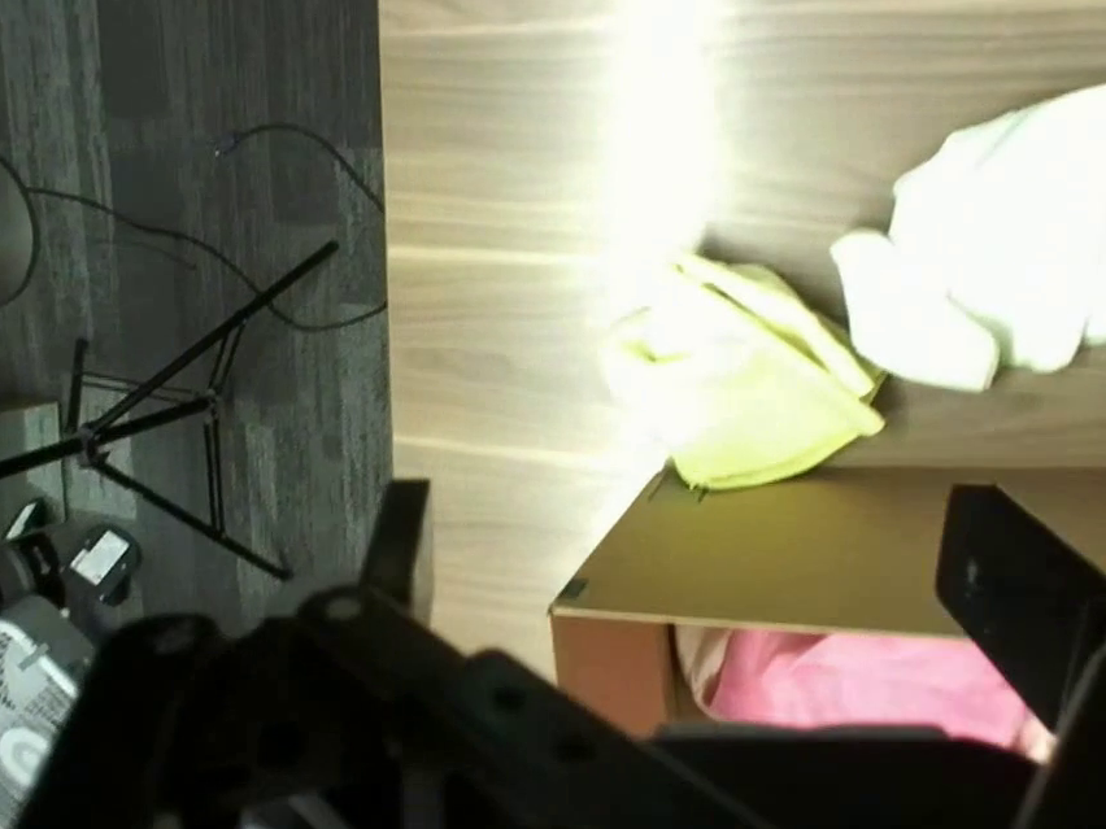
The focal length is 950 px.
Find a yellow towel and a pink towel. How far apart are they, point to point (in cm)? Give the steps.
Yellow towel: pixel (734, 370), depth ≈ 67.3 cm
Pink towel: pixel (802, 681), depth ≈ 67.2 cm
Offset across the image ≈ 22.5 cm
Depth offset = 67.3 - 67.2 = 0.1 cm
Distance = √(offset across the image² + depth offset²) = √(22.5² + 0.1²) = 22.5 cm
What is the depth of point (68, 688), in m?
1.955
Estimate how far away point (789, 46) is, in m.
0.649
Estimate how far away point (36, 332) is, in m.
1.997
